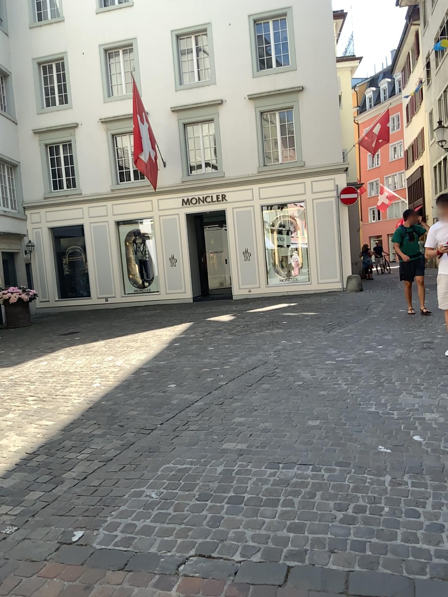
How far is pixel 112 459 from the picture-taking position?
3465 millimetres

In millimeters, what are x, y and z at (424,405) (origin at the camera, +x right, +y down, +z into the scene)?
(1560, 852, 3895)

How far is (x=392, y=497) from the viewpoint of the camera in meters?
2.61

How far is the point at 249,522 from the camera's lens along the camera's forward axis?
97.4 inches

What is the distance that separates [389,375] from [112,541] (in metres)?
3.21

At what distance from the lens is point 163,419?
4258 mm

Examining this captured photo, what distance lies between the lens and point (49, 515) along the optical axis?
109 inches

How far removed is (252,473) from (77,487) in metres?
1.09

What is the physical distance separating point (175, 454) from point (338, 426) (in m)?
1.20

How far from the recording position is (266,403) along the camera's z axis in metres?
4.43

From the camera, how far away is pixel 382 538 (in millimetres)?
2248

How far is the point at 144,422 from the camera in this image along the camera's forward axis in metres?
4.23

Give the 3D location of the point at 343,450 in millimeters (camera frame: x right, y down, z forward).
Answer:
(766, 995, 3234)

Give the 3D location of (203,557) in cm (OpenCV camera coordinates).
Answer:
(-10, 117, 224)

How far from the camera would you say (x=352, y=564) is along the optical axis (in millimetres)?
2090
